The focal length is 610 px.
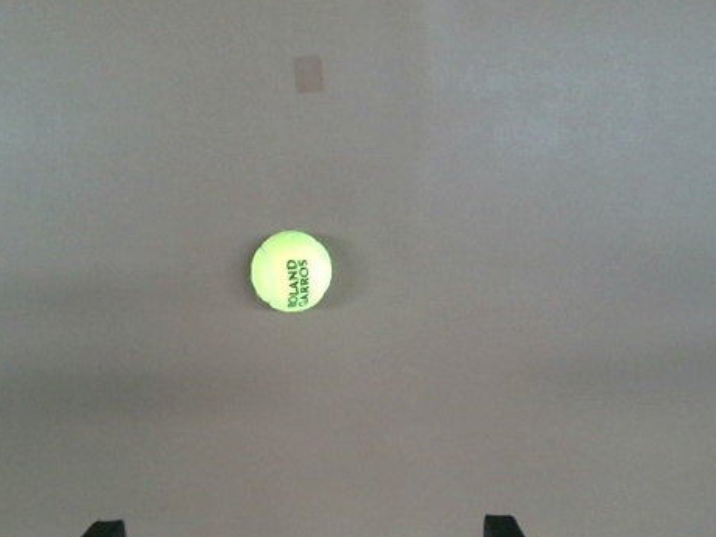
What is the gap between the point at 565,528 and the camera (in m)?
0.605

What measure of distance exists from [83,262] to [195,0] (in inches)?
9.60

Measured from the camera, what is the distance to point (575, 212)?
0.559 meters

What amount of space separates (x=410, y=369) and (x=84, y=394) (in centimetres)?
30.5

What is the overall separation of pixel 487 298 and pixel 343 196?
164 millimetres

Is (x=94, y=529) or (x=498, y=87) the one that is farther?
(x=498, y=87)

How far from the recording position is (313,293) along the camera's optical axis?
1.639ft

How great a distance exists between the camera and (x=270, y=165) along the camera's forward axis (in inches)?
21.01

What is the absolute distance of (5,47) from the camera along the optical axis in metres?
0.503

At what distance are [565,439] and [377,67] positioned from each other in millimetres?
396

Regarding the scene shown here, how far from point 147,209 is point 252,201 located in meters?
0.093

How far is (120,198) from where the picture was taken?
0.528 m

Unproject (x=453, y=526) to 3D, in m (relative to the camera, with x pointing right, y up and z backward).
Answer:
(0.097, -0.261, -0.596)

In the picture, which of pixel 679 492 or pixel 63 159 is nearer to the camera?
pixel 63 159

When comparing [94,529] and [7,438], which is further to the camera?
[7,438]

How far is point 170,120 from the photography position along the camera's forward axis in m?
0.522

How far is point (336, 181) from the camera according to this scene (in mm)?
540

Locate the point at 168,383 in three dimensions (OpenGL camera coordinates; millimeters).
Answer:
(-177, -108, -554)

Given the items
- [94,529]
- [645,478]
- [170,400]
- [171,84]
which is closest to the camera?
[94,529]

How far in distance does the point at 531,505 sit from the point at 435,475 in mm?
106

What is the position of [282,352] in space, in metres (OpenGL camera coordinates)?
(-0.070, -0.079, -0.558)

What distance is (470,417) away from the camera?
0.581m

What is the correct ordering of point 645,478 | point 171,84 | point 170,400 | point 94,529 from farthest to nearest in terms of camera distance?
point 645,478 → point 170,400 → point 171,84 → point 94,529
